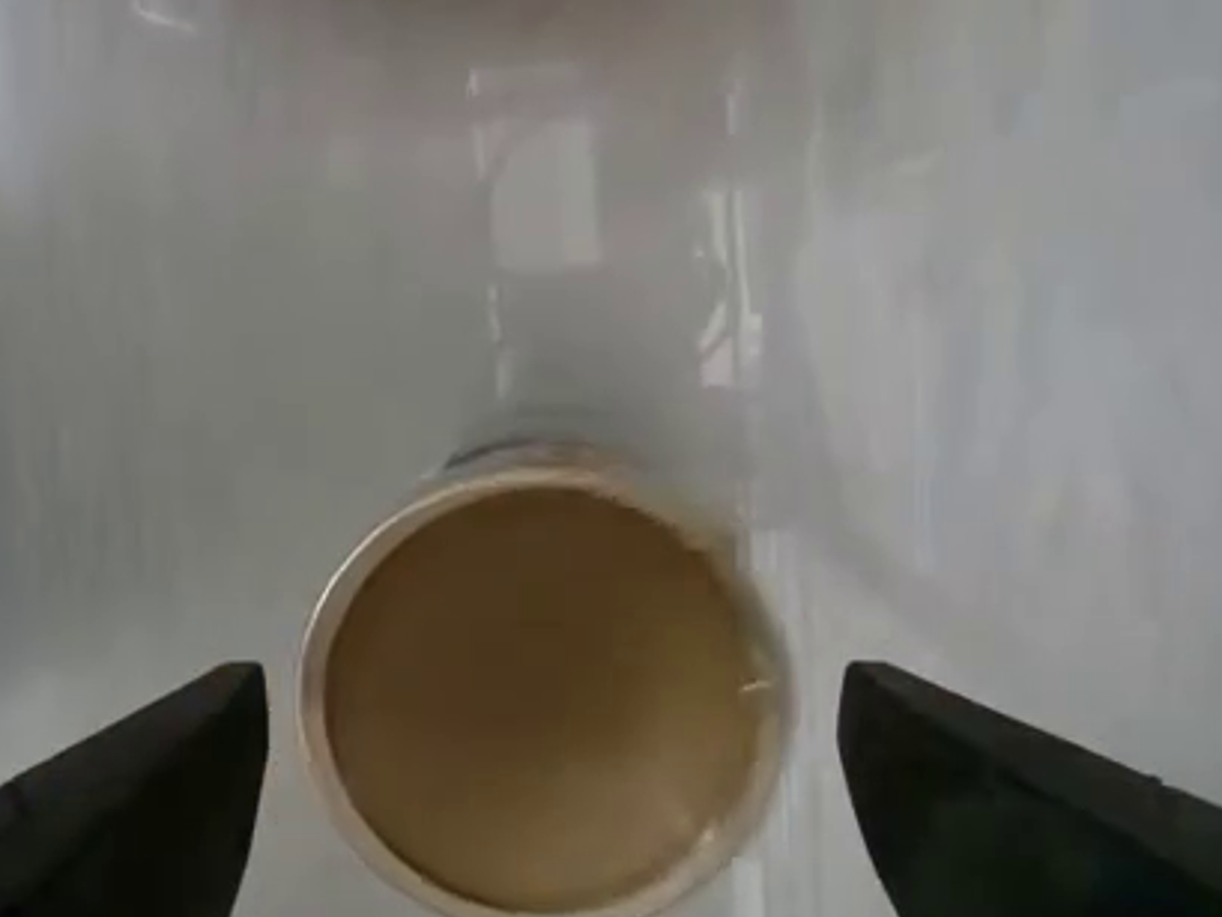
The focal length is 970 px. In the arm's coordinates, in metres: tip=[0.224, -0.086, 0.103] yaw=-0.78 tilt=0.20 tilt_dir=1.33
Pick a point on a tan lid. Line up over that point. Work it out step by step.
Tan lid: pixel (542, 691)
Spot straight below the gripper: (565, 708)
Error right in the picture ≈ -0.003 m
Error up in the picture ≈ 0.001 m
Picture right, in the arm's axes = (cos(yaw), sin(yaw)) = (cos(-0.78), sin(-0.78)) = (0.711, -0.703)
Picture up, in the arm's axes = (-sin(yaw), cos(yaw)) = (0.703, 0.711)
Move = error right × picture right + error up × picture up = -0.003 × (0.711, -0.703) + 0.001 × (0.703, 0.711) = (-0.001, 0.003) m
Goal = tip + move = (0.224, -0.086) + (-0.001, 0.003) = (0.223, -0.083) m
Length of the move = √((-0.001)² + 0.003²) = 0.003 m
Lined up before moving (within 0.02 m)? 0.003 < 0.02, so yes
